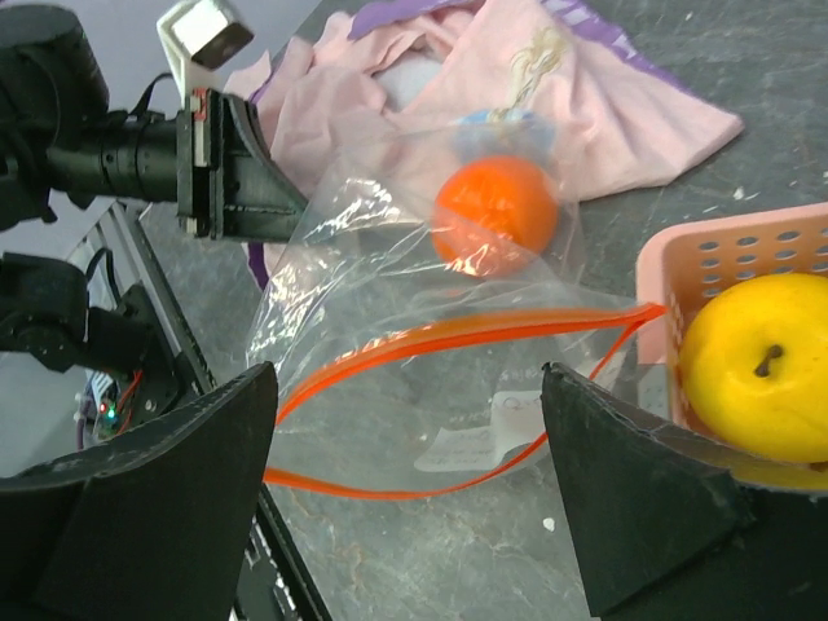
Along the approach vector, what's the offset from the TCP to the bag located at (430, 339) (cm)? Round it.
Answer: about 3 centimeters
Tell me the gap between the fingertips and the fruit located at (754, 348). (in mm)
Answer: about 150 millimeters
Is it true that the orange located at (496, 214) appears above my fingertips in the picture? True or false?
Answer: true
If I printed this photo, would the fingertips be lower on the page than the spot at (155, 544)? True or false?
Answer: false
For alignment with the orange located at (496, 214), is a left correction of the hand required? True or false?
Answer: false
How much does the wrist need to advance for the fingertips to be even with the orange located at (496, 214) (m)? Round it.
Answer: about 0.16 meters
